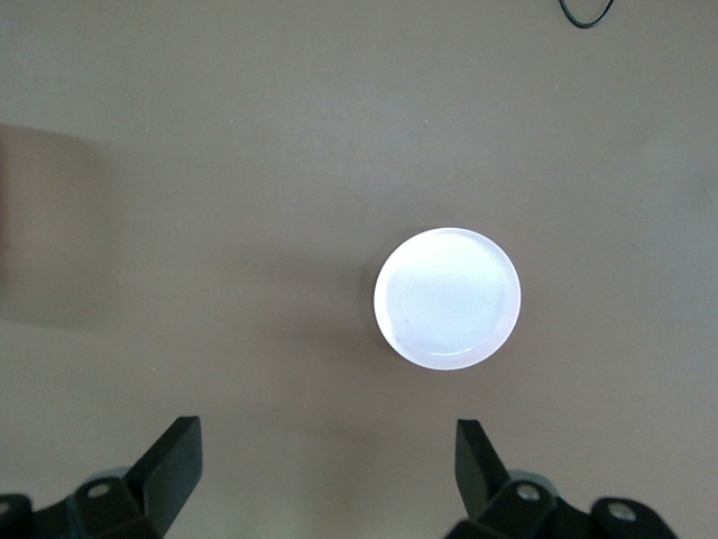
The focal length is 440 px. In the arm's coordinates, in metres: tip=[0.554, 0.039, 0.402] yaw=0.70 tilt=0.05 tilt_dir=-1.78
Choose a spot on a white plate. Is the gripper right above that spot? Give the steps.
White plate: pixel (445, 297)
Spot straight below the gripper: (362, 271)
Offset right in the picture ≈ 0.108 m
Offset up in the picture ≈ -0.033 m
Picture right, in the arm's axes = (cos(yaw), sin(yaw)) = (cos(0.70), sin(0.70)) = (0.765, 0.644)
Picture up, in the arm's axes = (-sin(yaw), cos(yaw)) = (-0.644, 0.765)
Move = offset right · picture right + offset up · picture up = 0.108 · (0.765, 0.644) + (-0.033) · (-0.644, 0.765) = (0.104, 0.044) m
Target = tip + move = (0.554, 0.039) + (0.104, 0.044) = (0.658, 0.083) m
Distance to move = √(0.104² + 0.044²) = 0.113 m
Lined up (within 0.02 m)? 0.113 ≥ 0.02, so no
